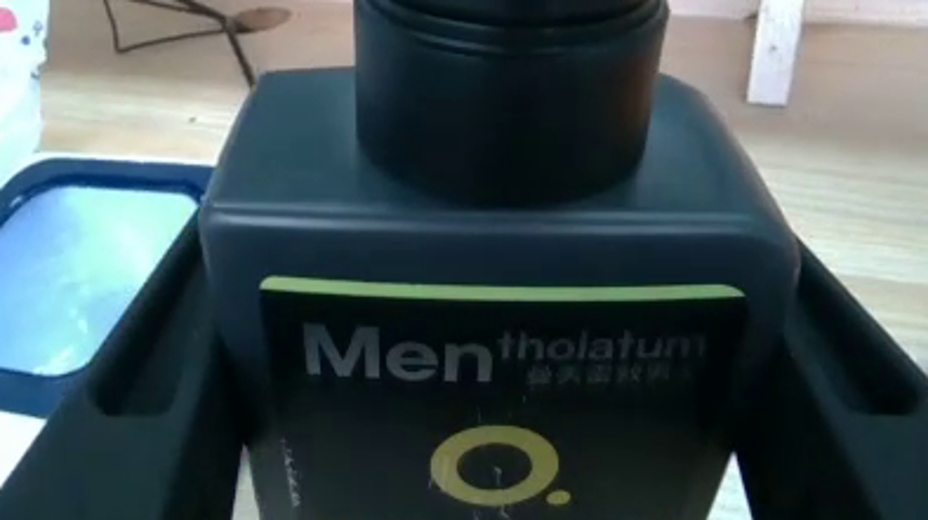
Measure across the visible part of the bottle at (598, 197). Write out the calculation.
True size ≈ 6.5 cm
Edges: (241, 117), (795, 241)
Size in the image = √((795 - 241)² + (241 - 117)²) = 568 px
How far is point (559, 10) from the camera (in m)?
0.068
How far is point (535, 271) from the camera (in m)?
0.077
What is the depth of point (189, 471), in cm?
7.5
